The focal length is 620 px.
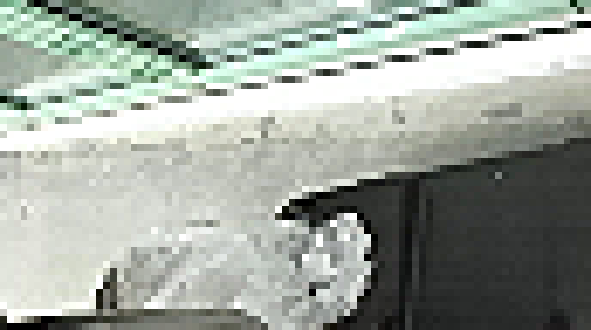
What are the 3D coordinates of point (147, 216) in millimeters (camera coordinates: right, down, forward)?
(-377, 133, 1581)

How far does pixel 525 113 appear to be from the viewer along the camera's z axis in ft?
3.095

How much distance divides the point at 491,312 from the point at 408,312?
0.097 meters

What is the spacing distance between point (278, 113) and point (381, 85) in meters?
0.263

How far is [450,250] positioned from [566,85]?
1.152 ft

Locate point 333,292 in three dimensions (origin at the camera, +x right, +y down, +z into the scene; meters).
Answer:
(0.036, 0.121, 0.579)

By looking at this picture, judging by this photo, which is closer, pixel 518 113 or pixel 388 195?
pixel 388 195

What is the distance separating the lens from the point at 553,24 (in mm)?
941

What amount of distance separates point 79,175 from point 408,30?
118.2 cm

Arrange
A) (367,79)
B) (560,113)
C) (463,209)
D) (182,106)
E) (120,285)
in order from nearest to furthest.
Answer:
(120,285)
(463,209)
(560,113)
(367,79)
(182,106)

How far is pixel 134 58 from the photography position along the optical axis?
1.342 meters

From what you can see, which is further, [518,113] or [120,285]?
[518,113]

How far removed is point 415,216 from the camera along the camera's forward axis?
30.06 inches

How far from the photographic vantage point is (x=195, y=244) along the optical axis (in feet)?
1.909

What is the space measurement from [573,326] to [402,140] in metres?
0.527

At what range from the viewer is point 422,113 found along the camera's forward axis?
3.516 feet

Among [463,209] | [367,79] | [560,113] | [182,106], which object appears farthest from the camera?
[182,106]

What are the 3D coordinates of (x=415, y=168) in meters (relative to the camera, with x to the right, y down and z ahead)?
(0.204, 0.007, 1.054)

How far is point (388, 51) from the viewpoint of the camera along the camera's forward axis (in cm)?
114.9

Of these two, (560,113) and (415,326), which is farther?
(560,113)

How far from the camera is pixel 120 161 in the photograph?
173.5cm

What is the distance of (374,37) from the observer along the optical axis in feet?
3.807

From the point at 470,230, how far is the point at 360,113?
489 mm
